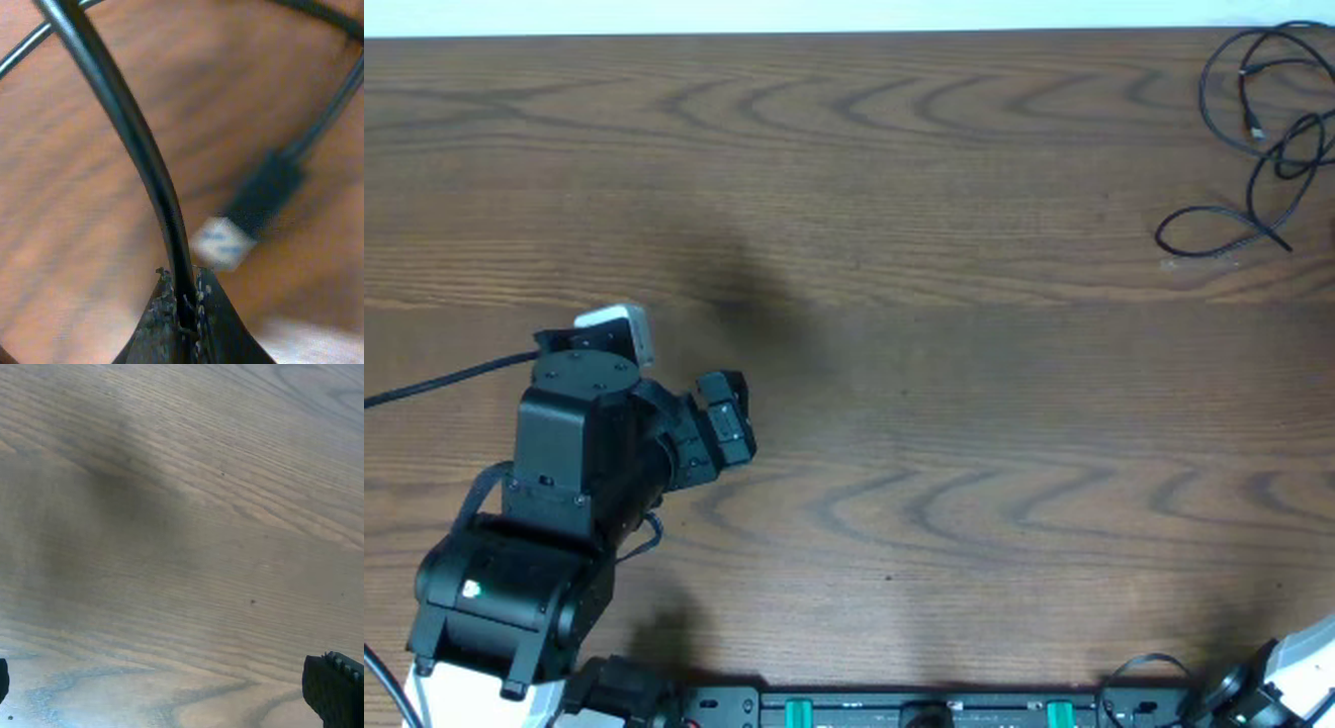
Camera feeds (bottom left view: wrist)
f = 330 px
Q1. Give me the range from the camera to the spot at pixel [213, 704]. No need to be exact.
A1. Its depth is about 32 centimetres.

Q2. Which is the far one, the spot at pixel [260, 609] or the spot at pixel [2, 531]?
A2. The spot at pixel [260, 609] sits farther back.

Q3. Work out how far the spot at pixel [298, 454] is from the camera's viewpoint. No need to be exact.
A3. Estimated at 46 centimetres.

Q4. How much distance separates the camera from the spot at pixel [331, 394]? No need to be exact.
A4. I'd estimate 52 centimetres.

